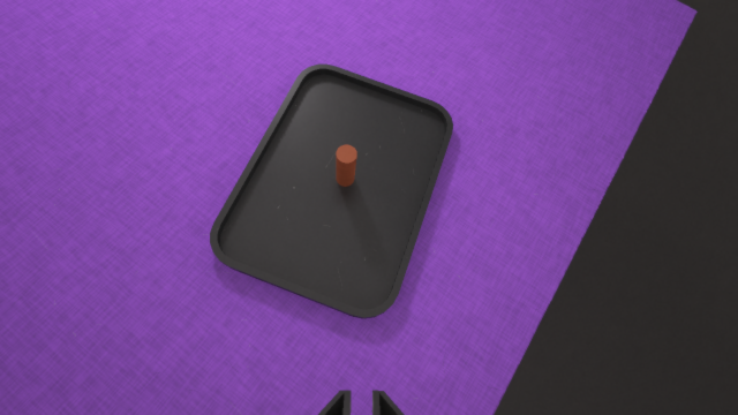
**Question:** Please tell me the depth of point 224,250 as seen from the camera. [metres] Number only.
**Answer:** 0.372

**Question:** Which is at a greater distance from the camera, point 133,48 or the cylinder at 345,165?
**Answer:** point 133,48

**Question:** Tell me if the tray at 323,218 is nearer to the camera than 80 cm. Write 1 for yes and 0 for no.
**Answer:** 1

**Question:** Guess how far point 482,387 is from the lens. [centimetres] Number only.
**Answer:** 34.8

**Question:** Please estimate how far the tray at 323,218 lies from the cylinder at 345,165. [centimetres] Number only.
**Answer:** 6.5

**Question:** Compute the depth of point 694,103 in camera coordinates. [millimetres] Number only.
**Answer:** 1468

